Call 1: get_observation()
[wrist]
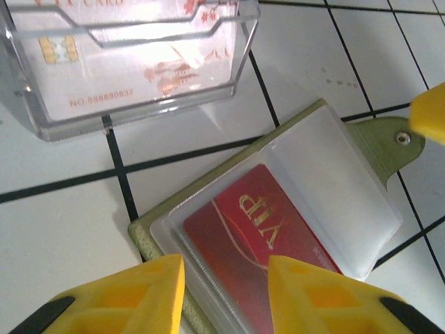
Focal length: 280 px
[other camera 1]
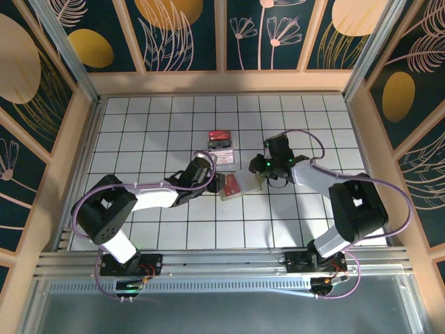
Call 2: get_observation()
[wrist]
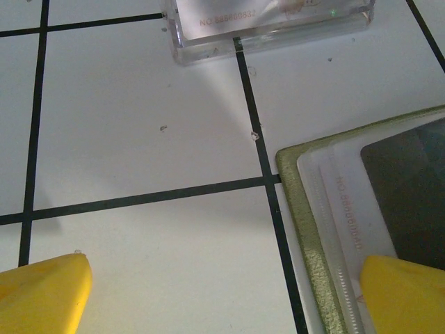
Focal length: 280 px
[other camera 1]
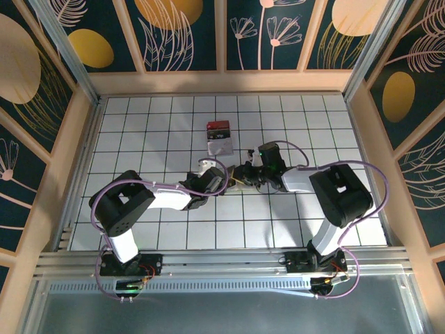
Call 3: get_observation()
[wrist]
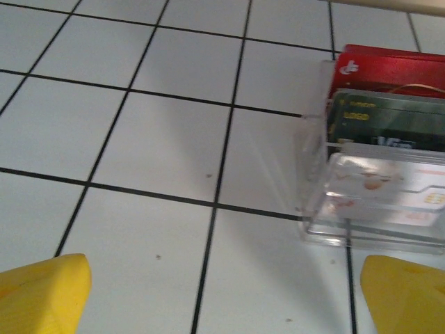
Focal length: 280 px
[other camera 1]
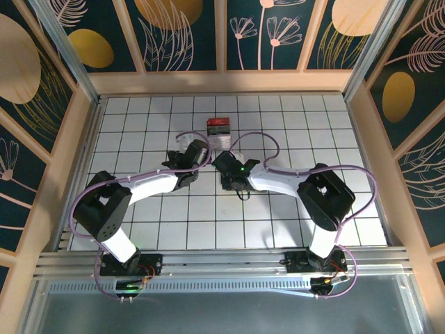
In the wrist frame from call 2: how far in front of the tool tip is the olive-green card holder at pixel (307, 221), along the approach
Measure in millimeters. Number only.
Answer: 17
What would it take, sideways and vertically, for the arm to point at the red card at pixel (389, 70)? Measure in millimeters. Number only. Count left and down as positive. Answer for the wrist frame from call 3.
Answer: -112, -50
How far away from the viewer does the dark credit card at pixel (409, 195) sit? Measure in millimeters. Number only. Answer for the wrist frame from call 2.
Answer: 102
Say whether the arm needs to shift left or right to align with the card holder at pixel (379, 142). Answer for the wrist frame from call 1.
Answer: right
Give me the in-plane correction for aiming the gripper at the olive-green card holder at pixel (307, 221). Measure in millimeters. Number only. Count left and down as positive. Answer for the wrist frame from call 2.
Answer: -32, -7
